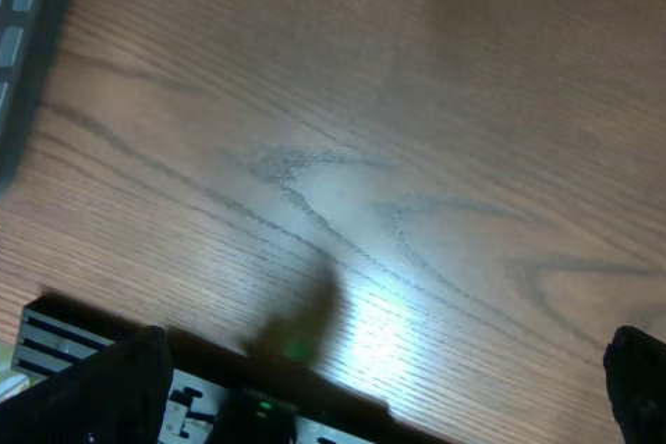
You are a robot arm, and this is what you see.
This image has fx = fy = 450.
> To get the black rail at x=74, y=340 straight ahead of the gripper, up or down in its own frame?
down
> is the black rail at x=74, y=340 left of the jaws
yep
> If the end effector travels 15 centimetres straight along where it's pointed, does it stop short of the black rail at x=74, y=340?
yep
